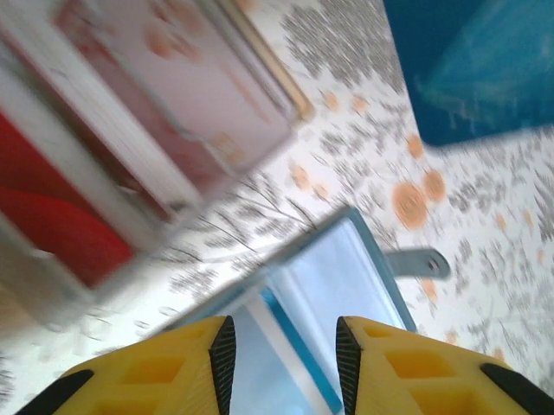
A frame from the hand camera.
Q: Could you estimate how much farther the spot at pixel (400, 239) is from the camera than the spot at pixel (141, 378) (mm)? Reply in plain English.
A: Behind the spot at pixel (141, 378), at a greater camera distance, sits the spot at pixel (400, 239), by 191 mm.
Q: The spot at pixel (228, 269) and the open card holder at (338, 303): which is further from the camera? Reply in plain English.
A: Ranking the spot at pixel (228, 269) and the open card holder at (338, 303) by depth, the farther comes out as the open card holder at (338, 303).
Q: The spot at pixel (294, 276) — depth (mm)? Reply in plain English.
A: The depth of the spot at pixel (294, 276) is 203 mm.
